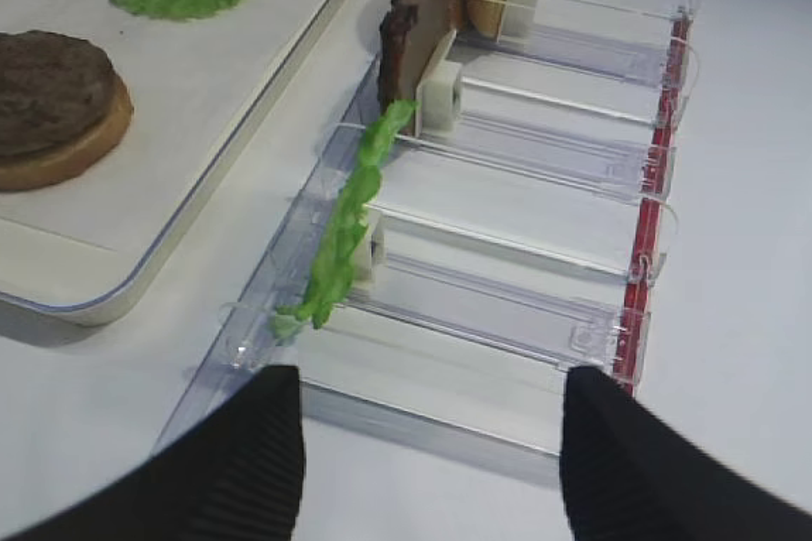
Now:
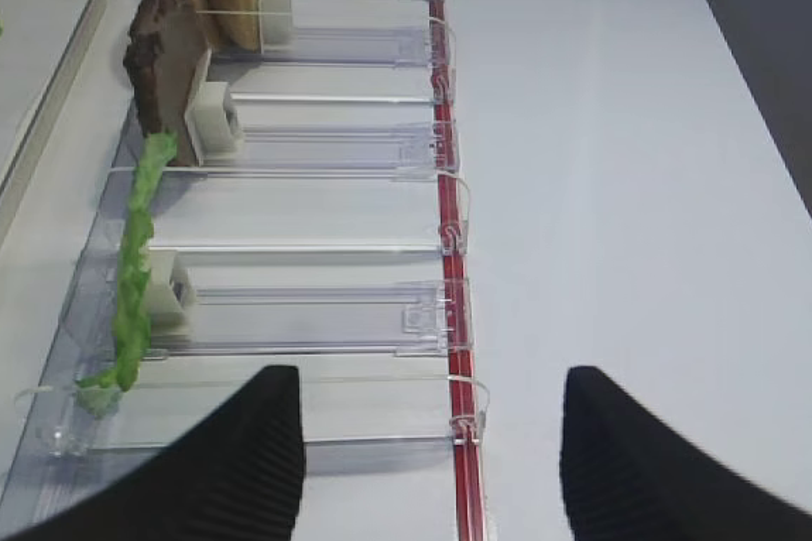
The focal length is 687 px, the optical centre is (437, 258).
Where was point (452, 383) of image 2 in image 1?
hidden
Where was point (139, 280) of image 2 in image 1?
[357, 232]
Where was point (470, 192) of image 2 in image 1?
[678, 224]
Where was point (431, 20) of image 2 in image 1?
[673, 41]
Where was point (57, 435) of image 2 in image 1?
[240, 349]
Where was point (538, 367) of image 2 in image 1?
[704, 426]
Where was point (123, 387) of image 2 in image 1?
[315, 325]
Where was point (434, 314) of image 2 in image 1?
[605, 339]
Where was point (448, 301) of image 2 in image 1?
[623, 330]
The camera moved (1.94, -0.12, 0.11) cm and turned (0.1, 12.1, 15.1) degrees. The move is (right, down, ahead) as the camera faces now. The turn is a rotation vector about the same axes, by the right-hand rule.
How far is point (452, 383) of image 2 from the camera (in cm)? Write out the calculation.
Same point in image 1: hidden, so can't triangulate
Depth by eye ≈ 31.7 cm
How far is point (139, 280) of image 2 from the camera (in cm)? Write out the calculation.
Same point in image 1: (357, 232)
Lens distortion: small
Corrected for the turn = (357, 232) rotated by (-0.1, -12.1, -15.1) degrees = (201, 274)
Disparity in x = 201 - 139 = 62 px
Pixels from centre = 201 - 437 = -236 px
Depth = (focal length × move right - pixels from centre × move ahead) / disparity = (687 × 1.94 - (-236) × 0.11) / 62 = (1332.78 - (-25.96)) / 62 = 1358.74 / 62 = 21.9 cm
